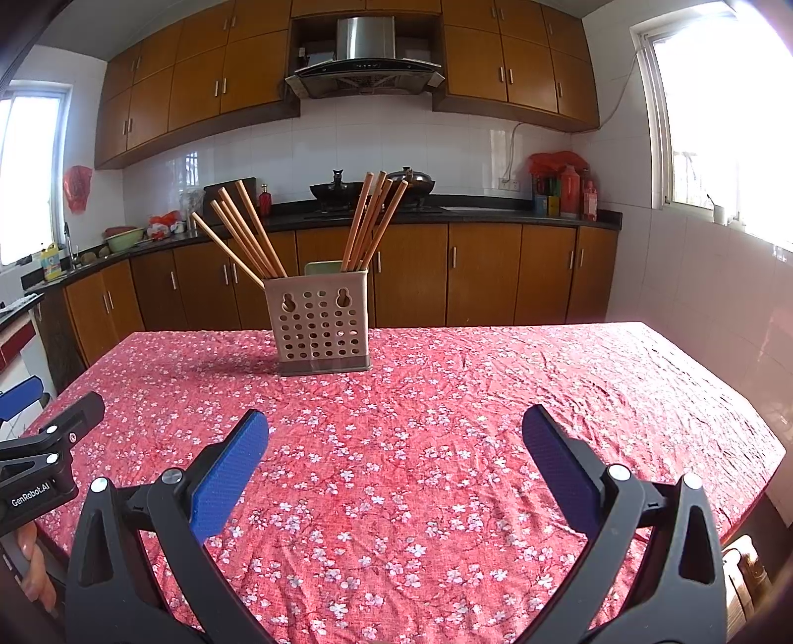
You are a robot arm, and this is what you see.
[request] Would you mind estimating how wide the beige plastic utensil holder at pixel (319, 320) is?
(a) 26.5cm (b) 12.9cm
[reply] (b) 12.9cm
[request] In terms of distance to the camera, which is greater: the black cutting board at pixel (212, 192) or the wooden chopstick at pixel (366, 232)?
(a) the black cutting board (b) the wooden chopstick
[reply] (a) the black cutting board
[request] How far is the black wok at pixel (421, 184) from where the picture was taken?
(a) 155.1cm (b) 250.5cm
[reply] (a) 155.1cm
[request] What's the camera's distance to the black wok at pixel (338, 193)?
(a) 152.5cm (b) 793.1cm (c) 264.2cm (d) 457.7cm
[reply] (a) 152.5cm
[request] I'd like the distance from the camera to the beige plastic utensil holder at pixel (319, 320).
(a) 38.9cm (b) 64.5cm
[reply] (a) 38.9cm
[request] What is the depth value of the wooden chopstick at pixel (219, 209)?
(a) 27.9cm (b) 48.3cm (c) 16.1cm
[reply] (a) 27.9cm
